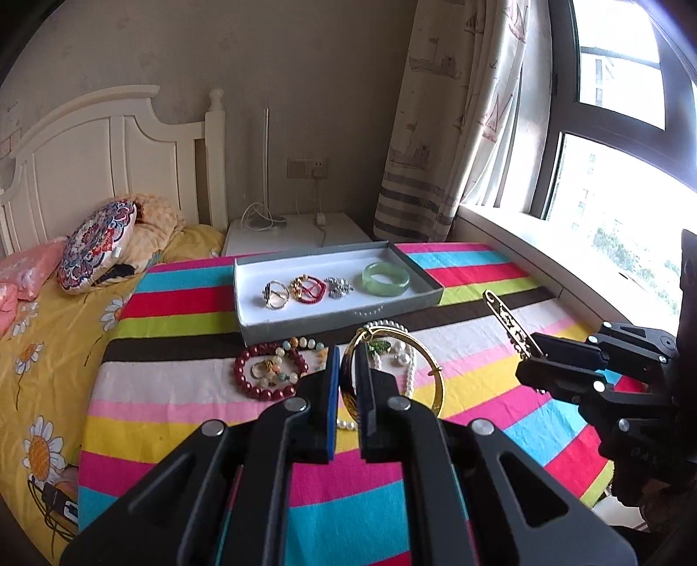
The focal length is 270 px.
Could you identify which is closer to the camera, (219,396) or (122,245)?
(219,396)

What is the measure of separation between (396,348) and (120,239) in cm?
79.0

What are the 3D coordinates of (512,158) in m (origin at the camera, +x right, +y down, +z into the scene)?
(0.567, -0.440, 0.721)

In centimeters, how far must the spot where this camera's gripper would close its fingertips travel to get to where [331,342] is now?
19.5

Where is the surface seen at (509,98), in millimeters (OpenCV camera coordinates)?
(471, -547, 533)

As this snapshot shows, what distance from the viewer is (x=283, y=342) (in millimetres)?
290

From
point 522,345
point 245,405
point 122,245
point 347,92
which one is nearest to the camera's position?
point 522,345

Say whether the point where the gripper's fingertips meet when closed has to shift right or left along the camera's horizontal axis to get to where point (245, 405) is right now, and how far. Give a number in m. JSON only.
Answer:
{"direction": "left", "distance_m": 0.102}

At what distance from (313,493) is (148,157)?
117.9 centimetres

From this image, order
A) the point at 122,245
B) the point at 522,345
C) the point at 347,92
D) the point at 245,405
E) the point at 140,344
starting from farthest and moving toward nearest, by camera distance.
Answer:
the point at 347,92, the point at 122,245, the point at 140,344, the point at 245,405, the point at 522,345

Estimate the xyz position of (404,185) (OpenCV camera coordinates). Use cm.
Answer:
(19.7, -35.4, 88.3)

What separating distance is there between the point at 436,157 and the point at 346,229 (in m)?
0.434

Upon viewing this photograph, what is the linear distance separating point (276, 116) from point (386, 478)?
3.761 ft

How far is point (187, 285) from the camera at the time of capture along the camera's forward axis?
15.42 inches

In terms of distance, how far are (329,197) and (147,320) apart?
97.8 centimetres

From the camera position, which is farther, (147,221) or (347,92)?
(347,92)

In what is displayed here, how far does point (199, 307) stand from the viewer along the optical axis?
0.352 metres

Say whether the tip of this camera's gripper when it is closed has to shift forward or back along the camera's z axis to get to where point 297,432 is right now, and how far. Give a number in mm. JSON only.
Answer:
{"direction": "back", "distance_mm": 58}

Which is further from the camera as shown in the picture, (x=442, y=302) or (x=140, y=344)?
(x=442, y=302)

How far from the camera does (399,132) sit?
834 millimetres

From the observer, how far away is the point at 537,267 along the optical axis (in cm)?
51.9

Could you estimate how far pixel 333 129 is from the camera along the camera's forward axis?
39.20 inches

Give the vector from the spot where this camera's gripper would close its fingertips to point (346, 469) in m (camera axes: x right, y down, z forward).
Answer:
(-0.001, 0.123, 0.061)

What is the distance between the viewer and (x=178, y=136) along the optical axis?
766 mm

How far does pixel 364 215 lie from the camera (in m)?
1.252

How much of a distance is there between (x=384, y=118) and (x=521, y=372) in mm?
1198

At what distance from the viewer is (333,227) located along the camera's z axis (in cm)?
103.5
